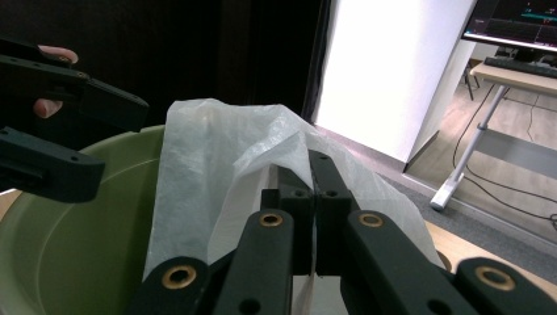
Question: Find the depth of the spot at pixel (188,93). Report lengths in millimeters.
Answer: approx. 1462 millimeters

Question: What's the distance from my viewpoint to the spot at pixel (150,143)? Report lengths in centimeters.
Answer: approx. 26.0 centimeters

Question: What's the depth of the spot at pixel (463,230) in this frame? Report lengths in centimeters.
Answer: approx. 142.7 centimeters

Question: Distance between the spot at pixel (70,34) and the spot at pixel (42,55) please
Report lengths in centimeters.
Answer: approx. 102.4 centimeters

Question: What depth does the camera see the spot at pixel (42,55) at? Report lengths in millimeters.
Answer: approx. 187 millimeters

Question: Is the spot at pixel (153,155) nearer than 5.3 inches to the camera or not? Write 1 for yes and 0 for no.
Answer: 0

